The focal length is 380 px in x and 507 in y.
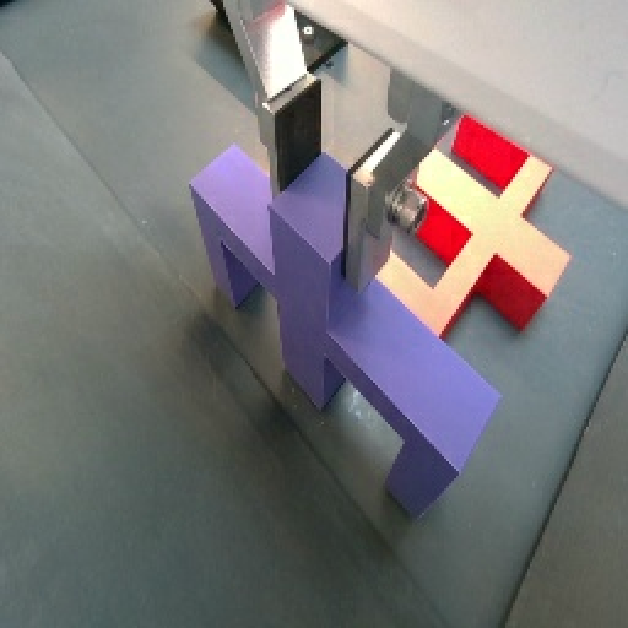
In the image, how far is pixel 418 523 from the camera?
0.633 feet

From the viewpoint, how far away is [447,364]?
0.510 ft

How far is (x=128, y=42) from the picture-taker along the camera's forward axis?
35.0 cm

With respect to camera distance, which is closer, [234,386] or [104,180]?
[234,386]

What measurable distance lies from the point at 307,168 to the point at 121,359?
3.90 inches

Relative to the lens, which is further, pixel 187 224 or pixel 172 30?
pixel 172 30

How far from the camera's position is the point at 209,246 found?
224 mm

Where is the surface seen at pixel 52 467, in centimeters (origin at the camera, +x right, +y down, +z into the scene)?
(-7.8, 3.5, 11.6)

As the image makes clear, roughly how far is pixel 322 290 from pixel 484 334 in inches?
5.43

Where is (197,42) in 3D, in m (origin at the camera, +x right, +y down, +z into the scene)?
(-0.101, -0.188, 0.350)

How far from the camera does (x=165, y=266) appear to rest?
0.791 feet

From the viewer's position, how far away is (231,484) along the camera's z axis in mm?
149

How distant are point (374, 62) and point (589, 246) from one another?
0.207 metres

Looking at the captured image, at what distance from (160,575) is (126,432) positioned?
4.3cm

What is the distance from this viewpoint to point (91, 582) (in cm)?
10.2

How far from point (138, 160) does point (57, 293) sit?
0.486 ft

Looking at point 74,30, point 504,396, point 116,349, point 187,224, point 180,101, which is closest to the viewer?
point 116,349

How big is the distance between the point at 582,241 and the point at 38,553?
32.2 centimetres

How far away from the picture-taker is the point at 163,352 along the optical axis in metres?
0.180

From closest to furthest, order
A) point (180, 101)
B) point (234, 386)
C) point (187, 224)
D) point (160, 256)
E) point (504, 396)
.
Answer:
point (234, 386) < point (504, 396) < point (160, 256) < point (187, 224) < point (180, 101)

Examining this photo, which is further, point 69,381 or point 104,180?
point 104,180

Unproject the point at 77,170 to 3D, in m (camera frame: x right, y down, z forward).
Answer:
(-0.156, -0.073, 0.257)

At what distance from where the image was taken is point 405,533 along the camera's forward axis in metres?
0.191
